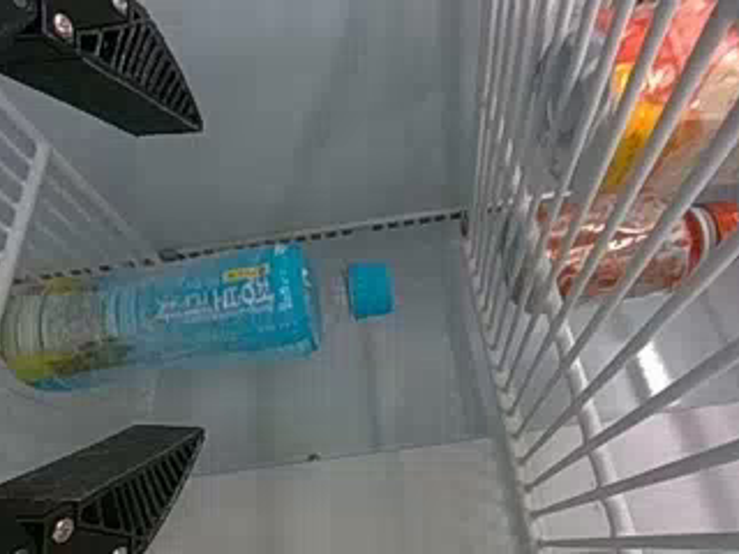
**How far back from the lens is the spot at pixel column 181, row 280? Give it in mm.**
about 263 mm

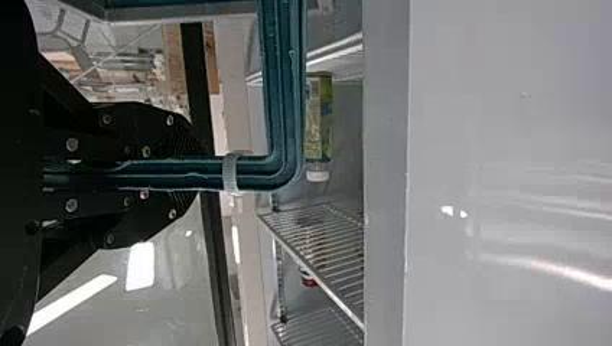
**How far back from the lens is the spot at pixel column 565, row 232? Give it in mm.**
about 280 mm

